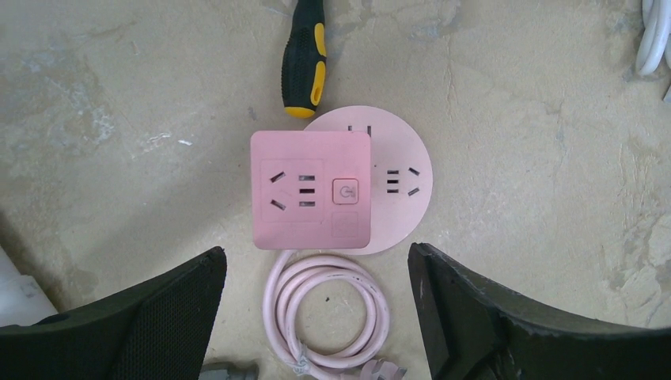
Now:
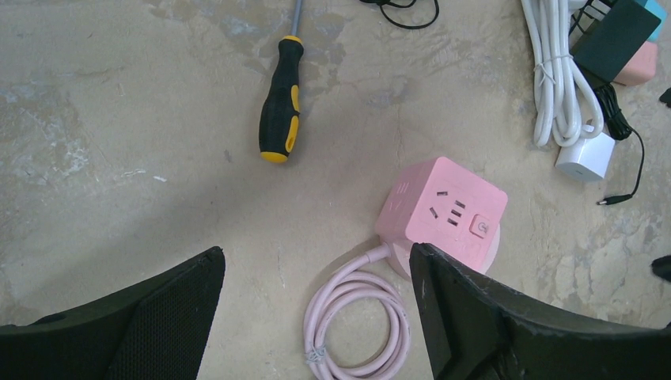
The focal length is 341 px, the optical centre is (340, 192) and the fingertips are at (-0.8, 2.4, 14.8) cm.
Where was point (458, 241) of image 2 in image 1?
[517, 201]
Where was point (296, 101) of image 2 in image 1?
[321, 43]
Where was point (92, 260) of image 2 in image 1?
[131, 227]
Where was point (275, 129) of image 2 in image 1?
[298, 79]
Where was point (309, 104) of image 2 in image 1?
[340, 45]
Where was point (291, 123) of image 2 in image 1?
[316, 70]
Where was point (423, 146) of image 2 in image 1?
[480, 86]
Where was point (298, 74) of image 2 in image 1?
[324, 8]
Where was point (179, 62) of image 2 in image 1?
[190, 9]
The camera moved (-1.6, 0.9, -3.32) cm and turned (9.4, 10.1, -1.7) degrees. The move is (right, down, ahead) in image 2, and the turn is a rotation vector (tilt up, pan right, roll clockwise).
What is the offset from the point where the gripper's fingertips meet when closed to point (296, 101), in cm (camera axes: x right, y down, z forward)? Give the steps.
Match in image 1: (321, 43)
Lens distortion: small
With the camera's turn undone = (321, 43) rotated by (-9.4, -10.1, 1.7) degrees = (266, 102)
Parallax in x = 266 − 296 = -30 px
Pixels from centre = 266 − 340 = -74 px
Depth = (focal length × move right − pixels from centre × move ahead) / parallax = (341 × (-1.6) − (-74) × (-3.32)) / (-30) = (-545.6 − 245.68) / (-30) = -791.28 / (-30) = 26.4 cm
Right of the camera = (x − centre x) × depth / focal length = (296 − 340) × 26.4 / 341 = -3.4 cm
Down from the camera = (y − centre y) × depth / focal length = (101 − 192) × 26.4 / 341 = -7.0 cm
From the fingertips = (right, down, depth) − fingertips = (-3.4, -7.0, 26.4) − (-0.8, 2.4, 14.8) = (-2.6, -9.4, 11.6) cm
If I closed now, would that point be between the fingertips? no
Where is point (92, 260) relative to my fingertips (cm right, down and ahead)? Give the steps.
Match in image 1: (131, 227)
Lens distortion: small
With the camera's turn undone = (131, 227) rotated by (-9.4, -10.1, 1.7) degrees = (26, 286)
Parallax in x = 26 − 92 = -66 px
Pixels from centre = 26 − 340 = -314 px
Depth = (focal length × move right − pixels from centre × move ahead) / parallax = (341 × (-1.6) − (-314) × (-3.32)) / (-66) = (-545.6 − 1042.48) / (-66) = -1588.08 / (-66) = 24.1 cm
Right of the camera ≈ -17.8 cm
Down from the camera ≈ 4.9 cm
From the fingertips = (right, down, depth) − fingertips = (-17.8, 4.9, 24.1) − (-0.8, 2.4, 14.8) = (-17.0, 2.5, 9.3) cm
If I closed now, would that point be between the fingertips? no
